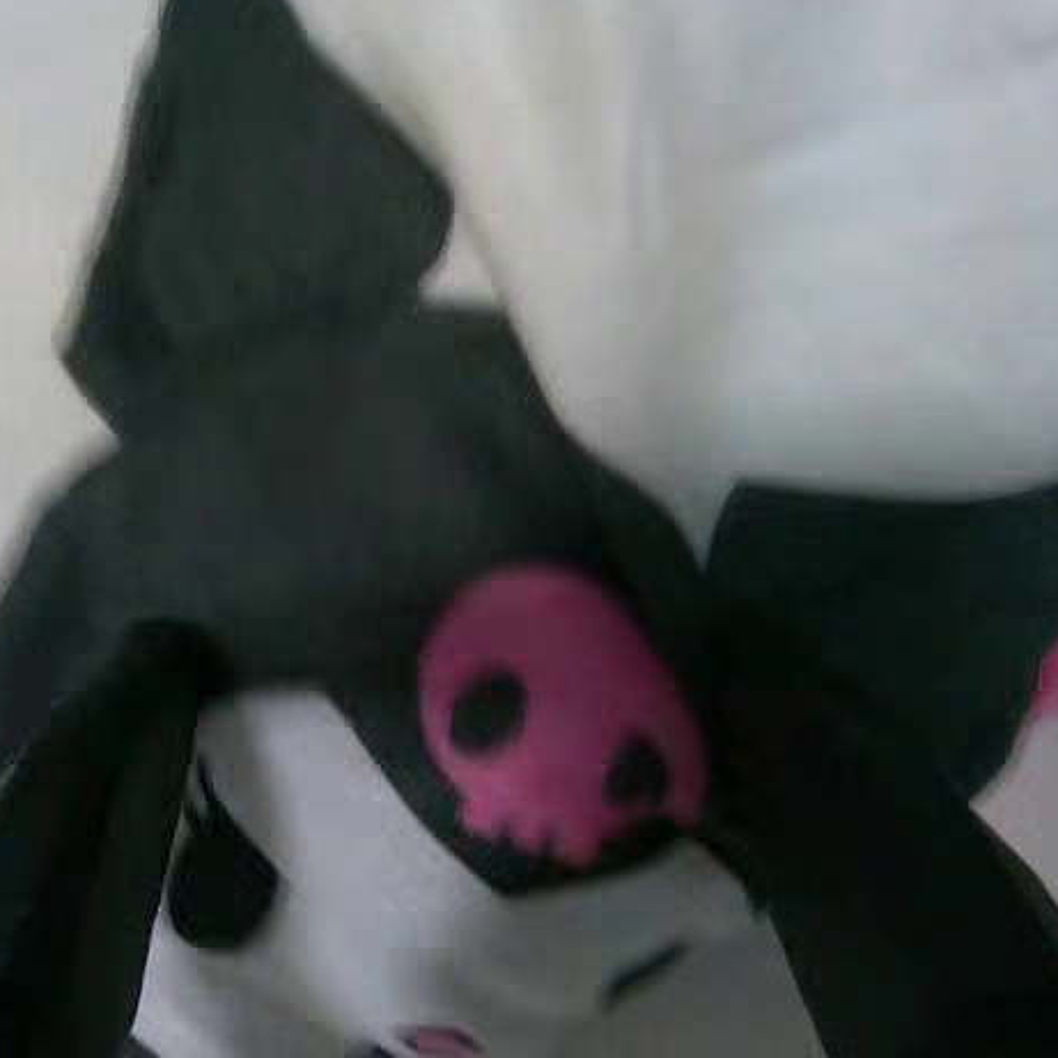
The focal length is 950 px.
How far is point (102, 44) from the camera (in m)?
0.136
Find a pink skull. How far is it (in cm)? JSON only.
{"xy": [556, 724], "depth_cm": 9.1}
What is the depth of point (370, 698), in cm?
9.7
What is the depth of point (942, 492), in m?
0.094
